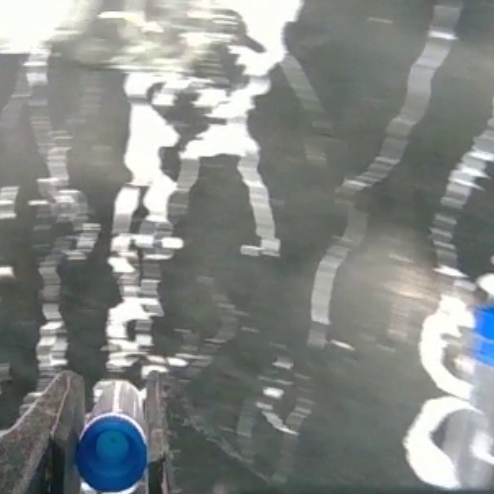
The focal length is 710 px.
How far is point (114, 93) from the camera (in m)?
0.289
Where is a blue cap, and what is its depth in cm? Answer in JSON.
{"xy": [113, 454], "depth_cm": 11.6}
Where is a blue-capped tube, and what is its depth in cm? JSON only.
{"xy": [473, 436], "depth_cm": 24.6}
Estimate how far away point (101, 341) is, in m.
0.324
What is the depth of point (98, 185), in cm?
30.5
